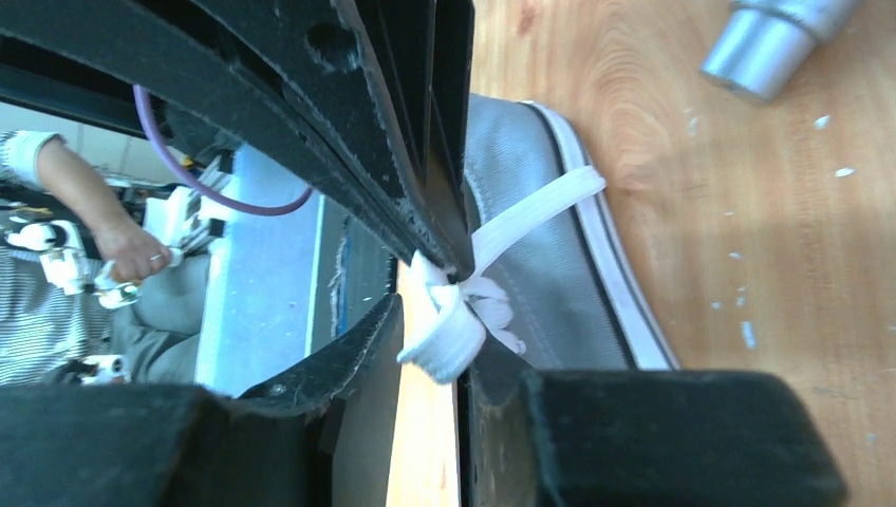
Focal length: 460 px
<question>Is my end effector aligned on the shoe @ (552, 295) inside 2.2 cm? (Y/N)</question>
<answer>N</answer>
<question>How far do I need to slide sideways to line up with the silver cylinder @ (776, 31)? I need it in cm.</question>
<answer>10.5 cm to the right</answer>
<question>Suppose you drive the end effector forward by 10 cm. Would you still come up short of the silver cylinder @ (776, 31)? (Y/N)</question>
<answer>N</answer>
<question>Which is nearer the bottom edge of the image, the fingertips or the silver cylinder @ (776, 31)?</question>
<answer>the fingertips</answer>
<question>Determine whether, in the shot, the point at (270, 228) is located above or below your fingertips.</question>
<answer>above</answer>
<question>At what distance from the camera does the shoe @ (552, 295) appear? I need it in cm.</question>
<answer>16.9 cm</answer>
